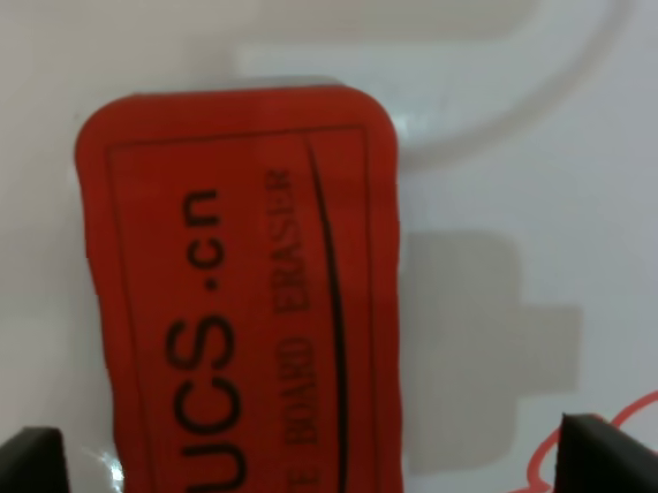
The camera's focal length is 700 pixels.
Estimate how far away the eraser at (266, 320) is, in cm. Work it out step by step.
Physical size ≈ 5.2 cm
Edge pixels: (101, 324), (397, 318)
Size in the image = sqrt((397 - 101)^2 + (324 - 318)^2) = 296 px
Depth = focal length * physical size / size in the image = 700 * 5.2 / 296 = 12.3 cm
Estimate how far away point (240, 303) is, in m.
0.12
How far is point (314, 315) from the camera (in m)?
0.12
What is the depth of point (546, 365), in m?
0.15
